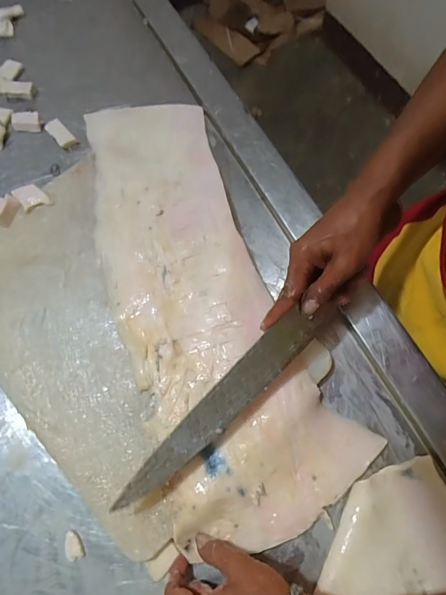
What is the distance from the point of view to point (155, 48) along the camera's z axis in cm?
65.7

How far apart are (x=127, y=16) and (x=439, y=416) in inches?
30.22

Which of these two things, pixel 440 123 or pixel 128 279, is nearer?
pixel 440 123

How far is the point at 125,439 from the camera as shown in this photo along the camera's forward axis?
0.419 meters

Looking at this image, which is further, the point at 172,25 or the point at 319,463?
the point at 172,25

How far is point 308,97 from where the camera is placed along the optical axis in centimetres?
155.9

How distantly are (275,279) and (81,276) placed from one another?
9.60 inches

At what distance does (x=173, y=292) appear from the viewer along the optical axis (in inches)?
18.11

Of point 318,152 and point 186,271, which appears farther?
point 318,152

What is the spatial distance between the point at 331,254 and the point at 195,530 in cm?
30.7

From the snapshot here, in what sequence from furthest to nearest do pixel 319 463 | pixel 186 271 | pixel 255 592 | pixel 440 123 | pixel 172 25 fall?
1. pixel 172 25
2. pixel 186 271
3. pixel 319 463
4. pixel 440 123
5. pixel 255 592

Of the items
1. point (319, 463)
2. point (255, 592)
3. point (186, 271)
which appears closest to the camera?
point (255, 592)

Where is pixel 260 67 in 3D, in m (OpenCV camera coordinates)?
(0.155, -0.953, 1.606)

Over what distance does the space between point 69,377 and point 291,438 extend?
0.256 meters

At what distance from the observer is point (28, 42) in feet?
2.125

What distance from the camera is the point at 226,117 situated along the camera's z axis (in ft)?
1.861

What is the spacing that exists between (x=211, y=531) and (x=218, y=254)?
301 millimetres

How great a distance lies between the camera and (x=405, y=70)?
146.8 centimetres

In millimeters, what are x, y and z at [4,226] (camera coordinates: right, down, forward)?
(-286, -93, 506)

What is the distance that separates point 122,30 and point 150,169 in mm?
306

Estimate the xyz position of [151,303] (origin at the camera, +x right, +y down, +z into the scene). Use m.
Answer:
(-0.085, 0.008, 0.457)

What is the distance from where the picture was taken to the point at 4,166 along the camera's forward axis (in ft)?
1.862

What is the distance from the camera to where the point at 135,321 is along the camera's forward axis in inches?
17.79
